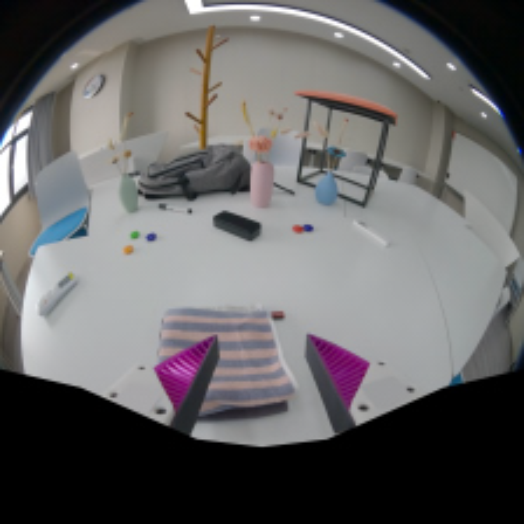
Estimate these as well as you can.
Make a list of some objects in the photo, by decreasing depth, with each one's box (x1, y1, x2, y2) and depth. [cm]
1. blue vase: [316, 171, 337, 206], 71.0 cm
2. gray backpack: [138, 145, 250, 201], 69.0 cm
3. white marker: [353, 220, 388, 248], 60.7 cm
4. pink vase: [250, 161, 274, 208], 60.6 cm
5. green vase: [119, 173, 138, 213], 56.0 cm
6. black case: [213, 211, 262, 241], 51.2 cm
7. striped cloth: [159, 309, 295, 416], 24.8 cm

